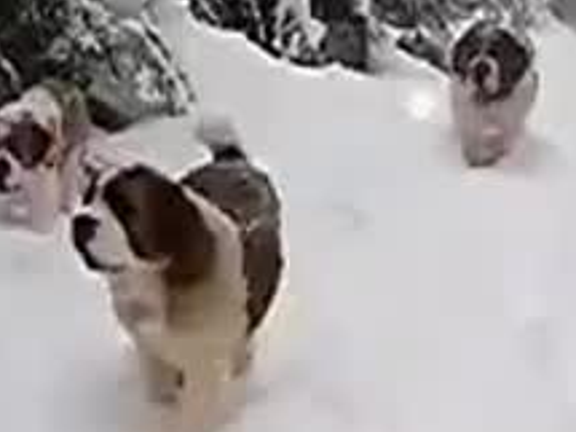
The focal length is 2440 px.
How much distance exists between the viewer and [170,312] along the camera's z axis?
7.88 feet

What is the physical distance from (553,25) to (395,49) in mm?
1220

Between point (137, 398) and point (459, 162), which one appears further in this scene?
point (459, 162)

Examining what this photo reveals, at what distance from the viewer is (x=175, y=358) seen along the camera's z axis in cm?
240

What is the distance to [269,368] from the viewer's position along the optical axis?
263 centimetres

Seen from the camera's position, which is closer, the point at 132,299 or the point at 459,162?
the point at 132,299

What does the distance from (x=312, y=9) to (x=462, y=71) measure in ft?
2.75

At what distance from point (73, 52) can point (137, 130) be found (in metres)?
0.26

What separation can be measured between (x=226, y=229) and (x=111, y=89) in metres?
1.42

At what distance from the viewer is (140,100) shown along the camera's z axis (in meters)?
3.86

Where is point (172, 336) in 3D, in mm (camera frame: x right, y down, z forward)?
(-113, 119, 2402)

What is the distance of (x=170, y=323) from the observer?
240 cm

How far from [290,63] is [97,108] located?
0.85 metres

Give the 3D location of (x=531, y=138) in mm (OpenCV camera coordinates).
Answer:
(414, -132, 4145)

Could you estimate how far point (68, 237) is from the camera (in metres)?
2.90

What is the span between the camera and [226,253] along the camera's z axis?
2467 millimetres

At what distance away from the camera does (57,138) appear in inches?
131

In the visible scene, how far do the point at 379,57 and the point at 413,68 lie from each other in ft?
0.52

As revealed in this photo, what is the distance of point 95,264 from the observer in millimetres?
2414

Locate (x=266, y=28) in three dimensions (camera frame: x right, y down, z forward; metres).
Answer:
(-0.04, -0.36, 4.74)
